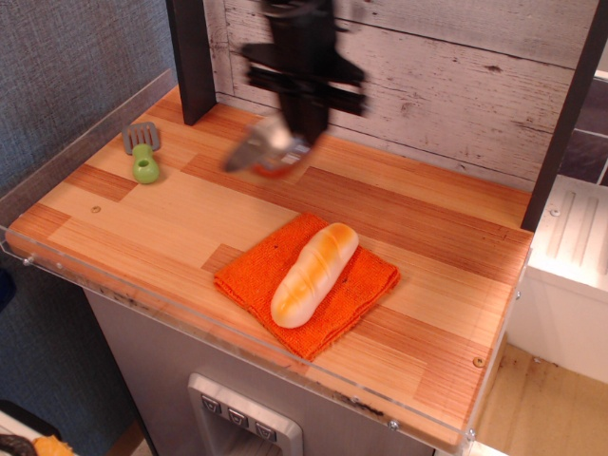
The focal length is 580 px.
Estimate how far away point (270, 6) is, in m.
0.36
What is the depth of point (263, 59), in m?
0.41
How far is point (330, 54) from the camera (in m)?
0.40
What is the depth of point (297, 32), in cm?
36.6
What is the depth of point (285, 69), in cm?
39.6
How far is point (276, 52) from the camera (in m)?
0.39
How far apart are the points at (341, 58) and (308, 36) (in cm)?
3.6
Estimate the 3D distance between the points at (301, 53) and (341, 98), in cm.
4.2
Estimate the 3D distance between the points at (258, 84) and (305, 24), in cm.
8.1
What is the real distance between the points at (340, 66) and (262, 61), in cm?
5.7
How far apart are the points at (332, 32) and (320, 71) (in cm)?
2.9
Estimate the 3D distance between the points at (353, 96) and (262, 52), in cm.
7.5
